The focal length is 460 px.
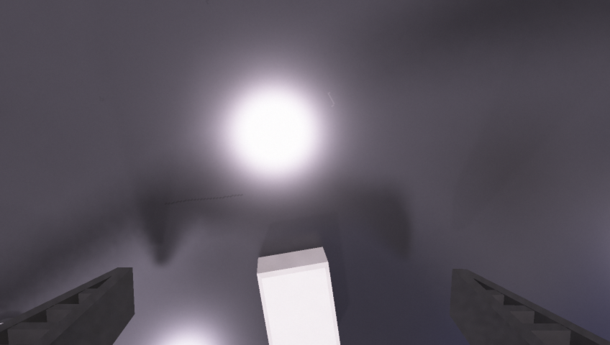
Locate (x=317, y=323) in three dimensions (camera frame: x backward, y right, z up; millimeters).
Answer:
(-138, 4, -46)

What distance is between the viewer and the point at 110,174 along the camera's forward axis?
144 mm

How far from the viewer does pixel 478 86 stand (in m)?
0.148

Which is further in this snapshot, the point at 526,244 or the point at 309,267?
the point at 526,244

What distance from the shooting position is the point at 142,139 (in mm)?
143

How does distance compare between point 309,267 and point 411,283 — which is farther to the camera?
point 411,283

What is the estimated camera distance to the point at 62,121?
0.140 metres

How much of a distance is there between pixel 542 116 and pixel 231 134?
10.2cm

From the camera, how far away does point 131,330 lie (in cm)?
15.2

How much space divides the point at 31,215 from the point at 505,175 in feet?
0.508

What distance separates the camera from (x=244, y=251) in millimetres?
151

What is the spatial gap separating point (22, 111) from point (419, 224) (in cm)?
13.1

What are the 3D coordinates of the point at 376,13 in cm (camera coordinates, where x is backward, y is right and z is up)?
(-14.3, 2.2, 5.0)

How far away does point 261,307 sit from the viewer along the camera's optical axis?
0.506 feet

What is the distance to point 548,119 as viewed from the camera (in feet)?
0.498

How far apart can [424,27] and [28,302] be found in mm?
155
